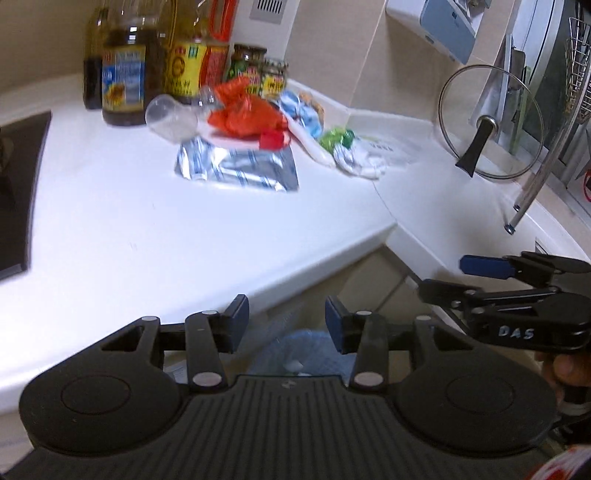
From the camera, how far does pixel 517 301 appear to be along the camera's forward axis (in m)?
0.120

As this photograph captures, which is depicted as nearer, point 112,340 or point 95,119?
point 112,340

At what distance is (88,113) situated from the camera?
0.360 m

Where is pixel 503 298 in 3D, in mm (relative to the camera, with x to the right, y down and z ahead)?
(129, 39, 124)

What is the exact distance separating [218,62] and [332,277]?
41.6cm

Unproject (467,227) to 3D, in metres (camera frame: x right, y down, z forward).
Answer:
(0.292, -0.009, 0.379)

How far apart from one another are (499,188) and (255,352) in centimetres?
77.4

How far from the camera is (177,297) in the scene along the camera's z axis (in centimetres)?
18.1

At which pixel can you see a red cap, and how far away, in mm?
(272, 140), 350 mm

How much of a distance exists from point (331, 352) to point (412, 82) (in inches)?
23.98

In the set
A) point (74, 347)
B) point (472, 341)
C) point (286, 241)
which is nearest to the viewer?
point (472, 341)

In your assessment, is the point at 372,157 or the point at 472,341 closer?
the point at 472,341

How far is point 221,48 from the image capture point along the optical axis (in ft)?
1.312

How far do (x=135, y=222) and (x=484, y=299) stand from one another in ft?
0.905

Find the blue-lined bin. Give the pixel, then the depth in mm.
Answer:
(299, 355), 475 mm

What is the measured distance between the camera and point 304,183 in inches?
13.08

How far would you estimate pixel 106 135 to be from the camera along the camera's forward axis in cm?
31.7

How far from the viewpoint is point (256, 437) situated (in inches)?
1.67

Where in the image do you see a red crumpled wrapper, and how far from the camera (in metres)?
[244, 110], 0.336 metres

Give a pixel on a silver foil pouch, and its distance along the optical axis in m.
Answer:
[236,167], 0.292 m

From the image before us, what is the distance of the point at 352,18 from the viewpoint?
383 millimetres

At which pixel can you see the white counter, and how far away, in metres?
[129,228], 0.213 metres

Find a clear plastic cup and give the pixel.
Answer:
(170, 117)
